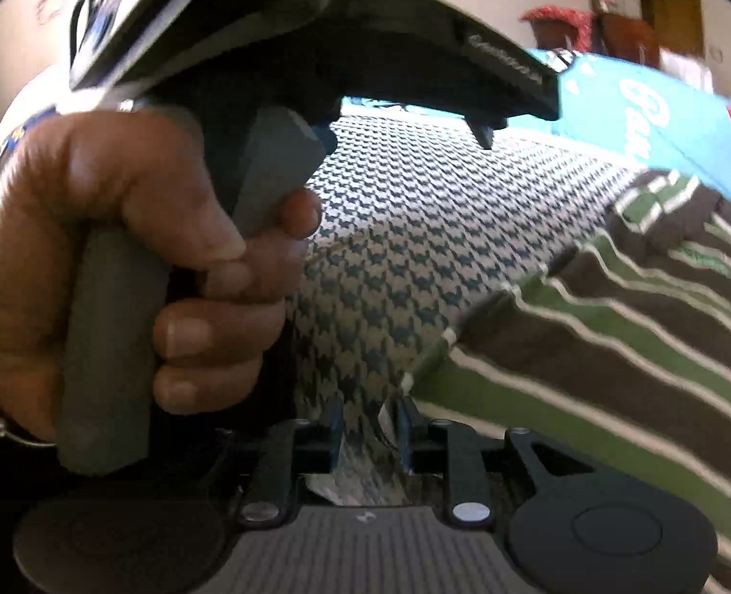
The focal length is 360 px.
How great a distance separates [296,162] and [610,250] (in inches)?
9.36

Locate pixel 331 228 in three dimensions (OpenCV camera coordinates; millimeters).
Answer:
(-31, -62, 319)

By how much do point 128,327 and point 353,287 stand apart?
18.0 cm

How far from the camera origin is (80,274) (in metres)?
0.061

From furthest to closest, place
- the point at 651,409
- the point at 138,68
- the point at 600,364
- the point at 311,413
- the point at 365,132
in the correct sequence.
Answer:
the point at 365,132 → the point at 311,413 → the point at 600,364 → the point at 651,409 → the point at 138,68

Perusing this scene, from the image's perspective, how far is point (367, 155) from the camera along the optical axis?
1.684 feet

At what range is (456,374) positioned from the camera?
16.5cm

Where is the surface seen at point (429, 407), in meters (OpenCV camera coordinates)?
(0.029, 0.050, 0.156)

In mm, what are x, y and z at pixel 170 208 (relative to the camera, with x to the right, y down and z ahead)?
(-37, -17, 60)

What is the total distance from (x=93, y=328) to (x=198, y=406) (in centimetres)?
3.3

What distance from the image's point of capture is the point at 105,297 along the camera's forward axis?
0.206 ft

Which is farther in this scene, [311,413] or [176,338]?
[311,413]

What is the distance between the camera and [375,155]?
51.3 centimetres

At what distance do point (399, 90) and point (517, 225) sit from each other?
0.753ft

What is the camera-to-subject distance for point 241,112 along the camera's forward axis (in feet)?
0.291

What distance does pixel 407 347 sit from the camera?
193 mm

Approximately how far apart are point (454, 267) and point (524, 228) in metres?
0.096

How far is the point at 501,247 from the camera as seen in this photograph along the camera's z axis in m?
0.266

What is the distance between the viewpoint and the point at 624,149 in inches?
16.11

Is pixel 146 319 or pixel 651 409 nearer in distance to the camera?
pixel 146 319

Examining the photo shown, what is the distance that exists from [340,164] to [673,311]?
17.65 inches

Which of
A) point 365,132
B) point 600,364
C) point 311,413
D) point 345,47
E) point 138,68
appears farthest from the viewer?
point 365,132

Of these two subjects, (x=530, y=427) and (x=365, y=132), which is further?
(x=365, y=132)
